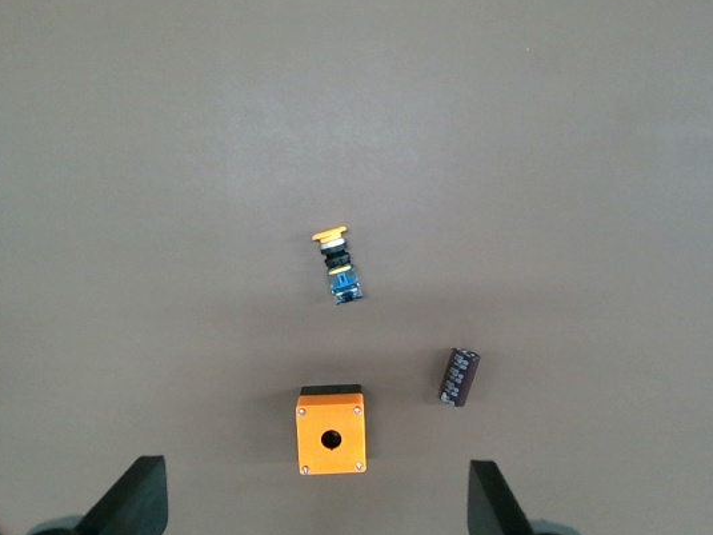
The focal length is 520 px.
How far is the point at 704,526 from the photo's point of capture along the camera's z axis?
0.629 m

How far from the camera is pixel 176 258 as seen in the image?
1.889ft

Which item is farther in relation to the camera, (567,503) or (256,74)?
(567,503)

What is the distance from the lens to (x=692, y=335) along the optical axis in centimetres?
59.8

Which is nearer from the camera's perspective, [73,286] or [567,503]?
[73,286]

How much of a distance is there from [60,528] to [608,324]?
0.602 meters

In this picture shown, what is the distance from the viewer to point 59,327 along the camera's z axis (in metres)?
0.583

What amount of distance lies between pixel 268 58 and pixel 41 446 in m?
0.518

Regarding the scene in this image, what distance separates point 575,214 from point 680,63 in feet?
0.633

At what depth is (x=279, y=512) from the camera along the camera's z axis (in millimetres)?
616

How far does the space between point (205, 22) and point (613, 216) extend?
0.491 m

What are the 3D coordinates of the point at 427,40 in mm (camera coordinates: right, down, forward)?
(75, -240, 552)

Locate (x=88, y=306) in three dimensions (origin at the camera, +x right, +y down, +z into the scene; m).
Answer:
(-0.304, 0.044, 0.580)

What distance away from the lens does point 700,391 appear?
1.990 ft

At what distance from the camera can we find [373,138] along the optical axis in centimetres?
56.3

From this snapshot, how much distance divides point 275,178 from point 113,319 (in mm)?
245

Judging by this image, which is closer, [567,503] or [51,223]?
[51,223]

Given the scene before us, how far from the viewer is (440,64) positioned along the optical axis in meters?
0.555

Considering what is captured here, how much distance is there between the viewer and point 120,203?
56.7 centimetres

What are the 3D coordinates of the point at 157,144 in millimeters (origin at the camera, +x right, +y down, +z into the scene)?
(-215, -132, 560)

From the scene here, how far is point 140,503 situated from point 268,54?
0.510m
